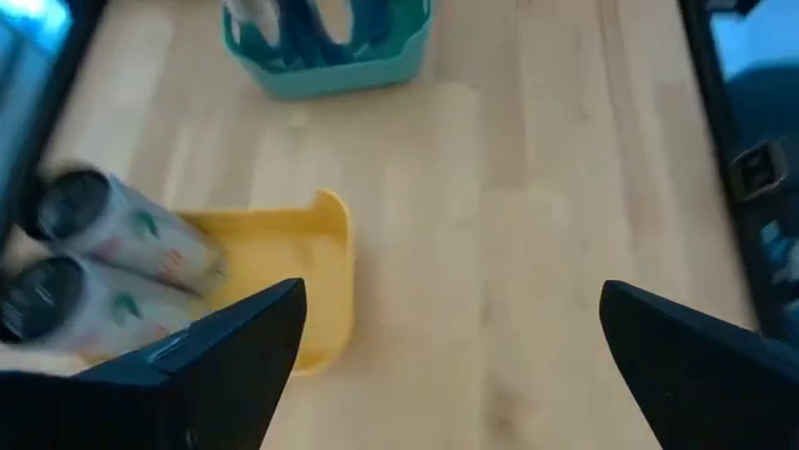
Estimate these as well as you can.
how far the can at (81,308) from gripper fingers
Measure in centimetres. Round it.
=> 23 centimetres.
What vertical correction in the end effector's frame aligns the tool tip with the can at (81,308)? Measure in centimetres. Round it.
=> 6 centimetres down.
